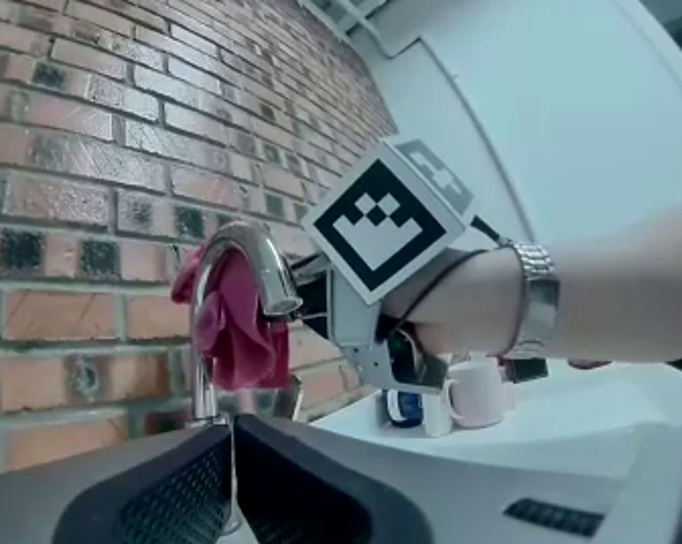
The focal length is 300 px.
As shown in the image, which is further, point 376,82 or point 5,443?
point 376,82

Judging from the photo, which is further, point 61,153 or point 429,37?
point 429,37

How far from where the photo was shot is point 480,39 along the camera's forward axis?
1419mm

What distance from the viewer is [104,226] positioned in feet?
0.835

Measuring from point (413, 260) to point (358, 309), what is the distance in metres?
0.045

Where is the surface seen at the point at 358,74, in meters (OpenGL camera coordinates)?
(0.142, 0.997, -1.455)

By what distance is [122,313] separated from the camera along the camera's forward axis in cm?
25.2

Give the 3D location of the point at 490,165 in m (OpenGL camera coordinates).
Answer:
(0.706, 0.476, -1.416)

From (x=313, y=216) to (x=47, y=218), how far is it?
0.265 metres

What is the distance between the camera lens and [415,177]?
0.158 meters

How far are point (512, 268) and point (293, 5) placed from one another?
1.532 meters

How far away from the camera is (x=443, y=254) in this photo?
0.192m

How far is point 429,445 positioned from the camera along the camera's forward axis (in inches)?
17.35

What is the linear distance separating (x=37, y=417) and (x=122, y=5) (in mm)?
658

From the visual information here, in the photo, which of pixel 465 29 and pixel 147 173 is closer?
pixel 147 173

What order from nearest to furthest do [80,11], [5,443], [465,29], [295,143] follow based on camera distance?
[5,443] → [80,11] → [295,143] → [465,29]

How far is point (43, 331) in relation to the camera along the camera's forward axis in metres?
0.180

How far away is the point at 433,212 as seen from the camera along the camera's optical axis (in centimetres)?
15.9

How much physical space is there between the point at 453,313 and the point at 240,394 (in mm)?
279

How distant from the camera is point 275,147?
0.579 meters

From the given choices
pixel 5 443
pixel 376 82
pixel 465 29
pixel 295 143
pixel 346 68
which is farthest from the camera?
pixel 376 82

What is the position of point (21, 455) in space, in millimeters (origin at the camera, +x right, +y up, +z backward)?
(-245, -161, -135)

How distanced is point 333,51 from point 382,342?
149.4 centimetres
